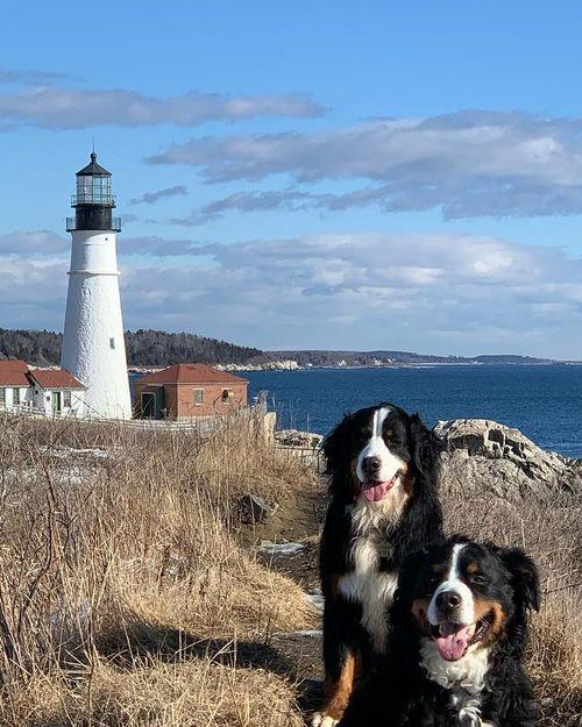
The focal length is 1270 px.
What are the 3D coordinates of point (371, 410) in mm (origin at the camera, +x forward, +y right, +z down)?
(6500, 418, 243)

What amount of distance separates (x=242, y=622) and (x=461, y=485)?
7263 mm

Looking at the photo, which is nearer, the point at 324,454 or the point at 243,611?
the point at 324,454

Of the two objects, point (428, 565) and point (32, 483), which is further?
point (32, 483)

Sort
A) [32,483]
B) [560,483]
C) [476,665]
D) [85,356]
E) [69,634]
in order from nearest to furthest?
1. [476,665]
2. [69,634]
3. [32,483]
4. [560,483]
5. [85,356]

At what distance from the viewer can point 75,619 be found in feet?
25.3

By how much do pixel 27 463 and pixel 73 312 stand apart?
31.7 metres

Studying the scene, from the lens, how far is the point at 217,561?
10068 mm

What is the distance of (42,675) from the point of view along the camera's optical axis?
6.66m

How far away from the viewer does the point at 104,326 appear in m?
42.0

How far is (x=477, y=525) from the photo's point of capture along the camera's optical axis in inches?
448

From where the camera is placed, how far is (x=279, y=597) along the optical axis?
9.54 m

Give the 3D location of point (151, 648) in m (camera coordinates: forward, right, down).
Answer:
(7.59, -0.84, 1.72)

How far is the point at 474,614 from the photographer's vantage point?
160 inches

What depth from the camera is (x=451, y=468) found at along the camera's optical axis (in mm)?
19022

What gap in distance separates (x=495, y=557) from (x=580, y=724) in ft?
8.75

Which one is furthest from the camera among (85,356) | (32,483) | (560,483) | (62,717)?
(85,356)

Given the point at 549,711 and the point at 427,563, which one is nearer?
the point at 427,563

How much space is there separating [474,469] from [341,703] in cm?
1454

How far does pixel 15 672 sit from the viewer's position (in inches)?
264

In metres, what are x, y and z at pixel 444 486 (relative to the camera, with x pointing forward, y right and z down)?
(15.03, 1.83, 1.48)

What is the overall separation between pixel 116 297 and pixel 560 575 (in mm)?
33549

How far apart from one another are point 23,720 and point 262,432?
12559 mm
